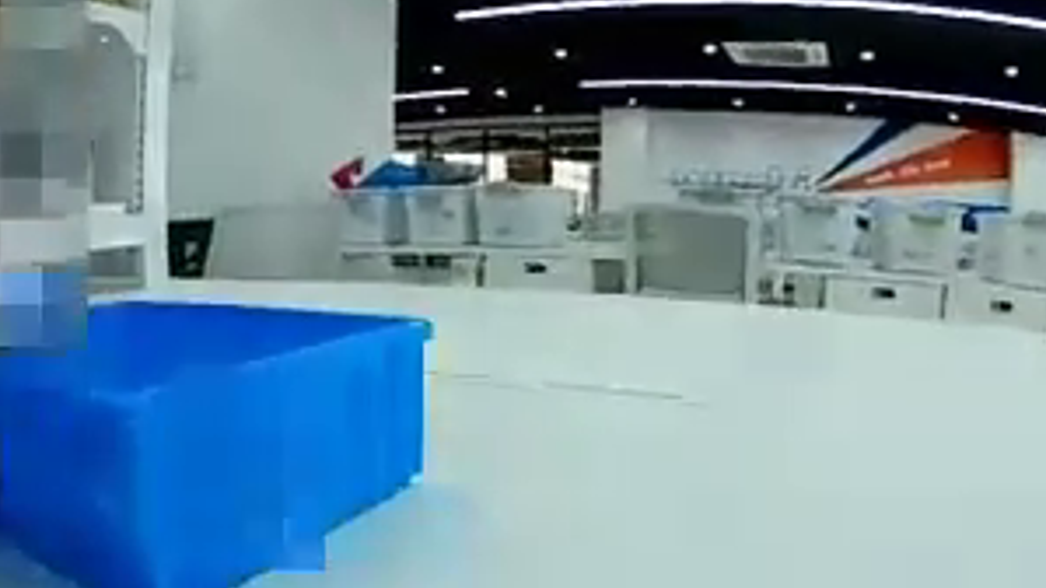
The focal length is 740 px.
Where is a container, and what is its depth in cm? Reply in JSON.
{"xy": [523, 218], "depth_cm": 265.6}
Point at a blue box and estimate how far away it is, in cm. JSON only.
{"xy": [183, 456], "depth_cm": 19.9}
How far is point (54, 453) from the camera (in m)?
0.203
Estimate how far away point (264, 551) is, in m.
0.240
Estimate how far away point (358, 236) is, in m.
2.873
